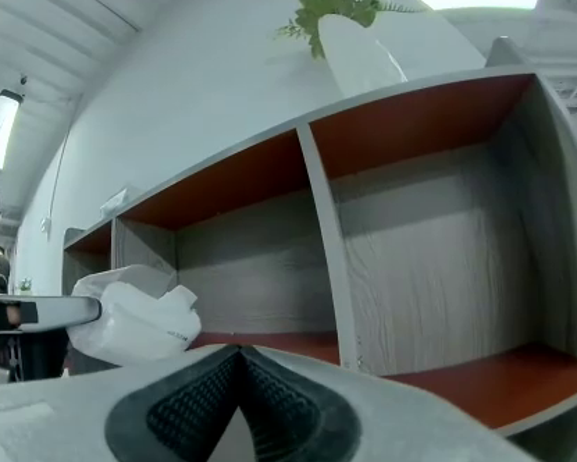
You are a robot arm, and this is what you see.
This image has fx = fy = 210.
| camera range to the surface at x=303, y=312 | 28 cm |
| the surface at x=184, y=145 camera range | 42 cm |
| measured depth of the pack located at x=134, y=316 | 16 cm |
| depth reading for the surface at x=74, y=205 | 65 cm |
